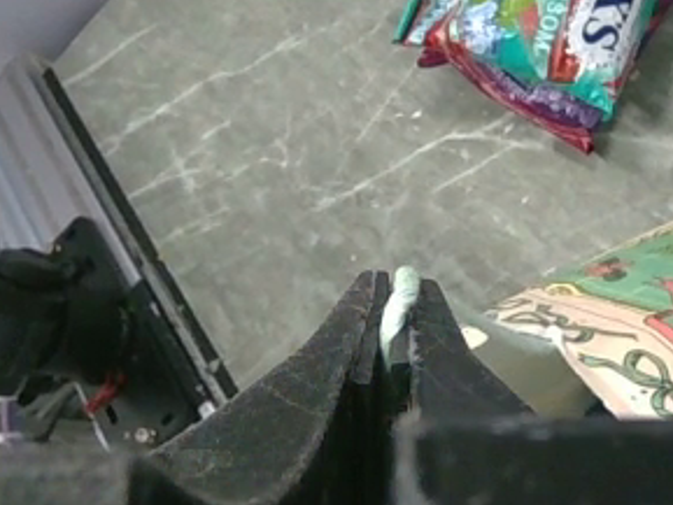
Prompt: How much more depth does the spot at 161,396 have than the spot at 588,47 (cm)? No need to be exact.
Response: about 17 cm

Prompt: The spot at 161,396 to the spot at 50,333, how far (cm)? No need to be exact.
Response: about 9 cm

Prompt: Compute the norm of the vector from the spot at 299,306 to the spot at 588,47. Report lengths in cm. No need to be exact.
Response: about 25 cm

